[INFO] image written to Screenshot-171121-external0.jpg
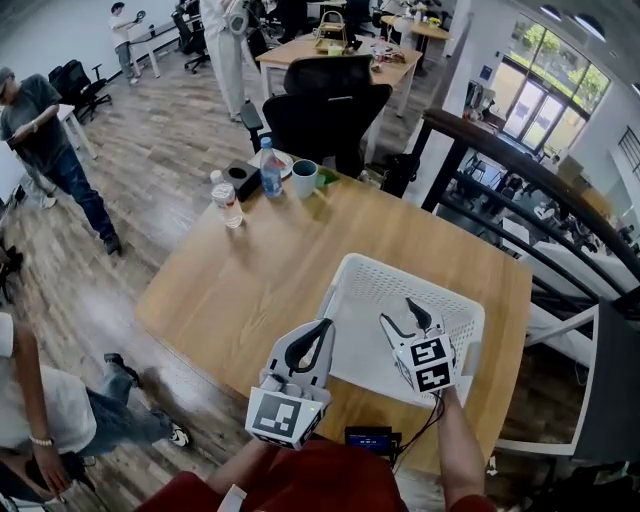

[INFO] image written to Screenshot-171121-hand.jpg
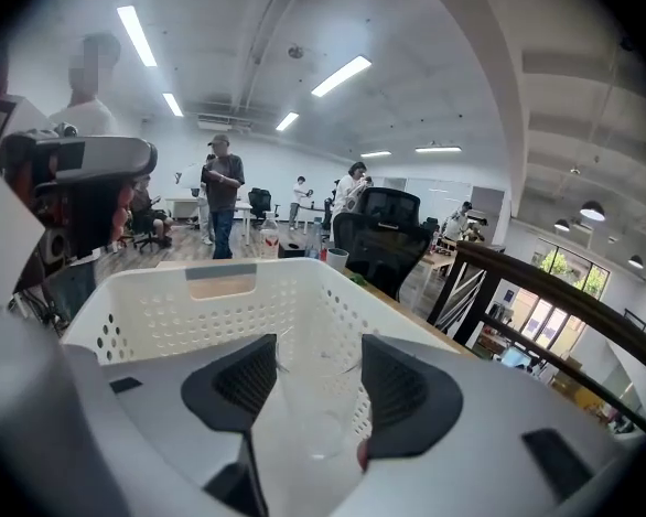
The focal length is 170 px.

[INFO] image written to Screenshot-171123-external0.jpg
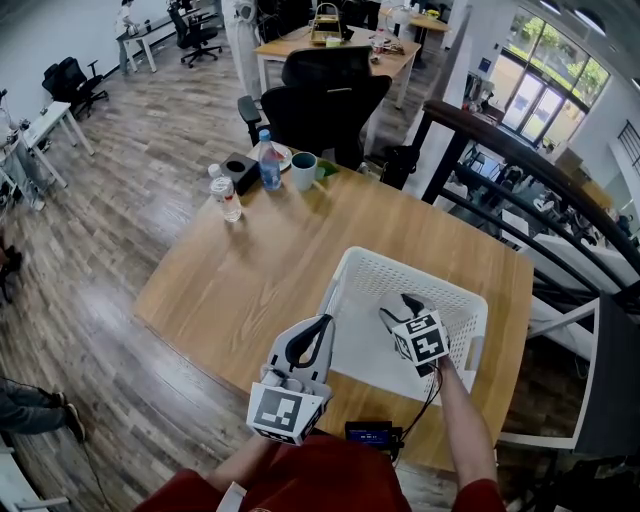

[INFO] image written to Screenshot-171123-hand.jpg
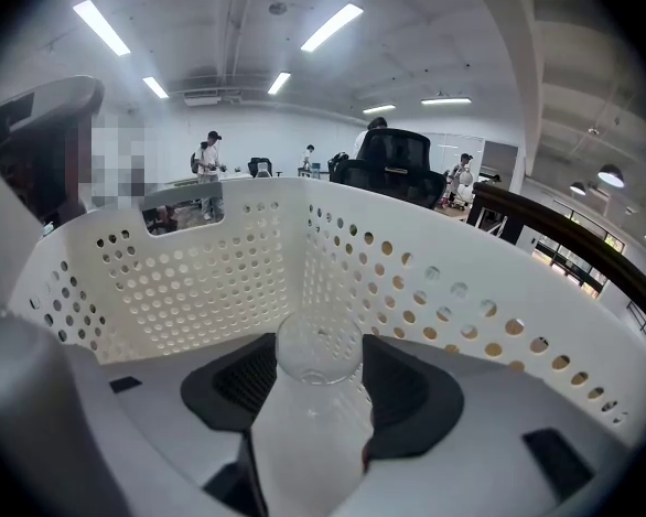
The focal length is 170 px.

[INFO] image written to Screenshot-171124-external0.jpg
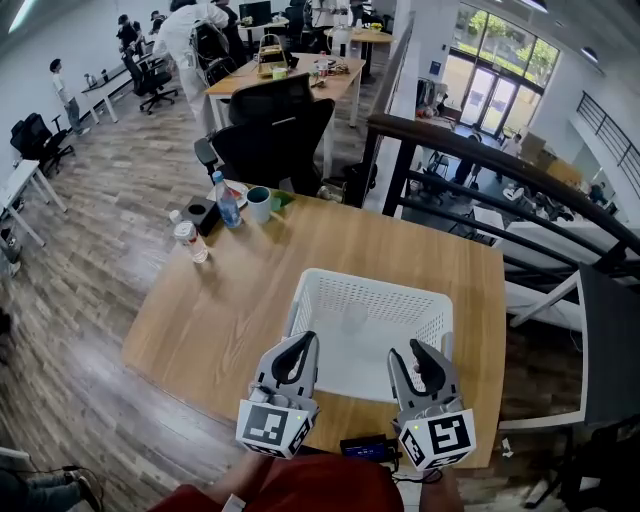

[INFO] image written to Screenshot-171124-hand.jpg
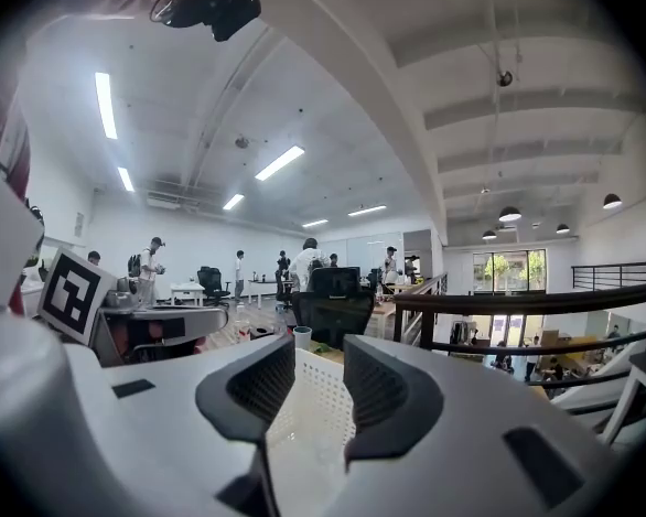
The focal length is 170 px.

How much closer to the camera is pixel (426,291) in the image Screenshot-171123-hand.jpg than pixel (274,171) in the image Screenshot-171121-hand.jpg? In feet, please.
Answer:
15.9 ft
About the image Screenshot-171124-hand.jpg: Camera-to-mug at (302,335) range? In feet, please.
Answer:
about 2.2 ft
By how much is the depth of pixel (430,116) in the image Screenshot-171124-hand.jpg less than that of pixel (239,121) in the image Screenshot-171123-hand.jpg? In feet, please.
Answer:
5.1 ft
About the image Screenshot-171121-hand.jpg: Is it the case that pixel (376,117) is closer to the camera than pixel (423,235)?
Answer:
no
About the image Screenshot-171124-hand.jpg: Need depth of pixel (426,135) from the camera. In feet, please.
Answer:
about 7.9 ft
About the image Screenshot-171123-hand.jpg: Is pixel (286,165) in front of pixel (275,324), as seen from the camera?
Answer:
no
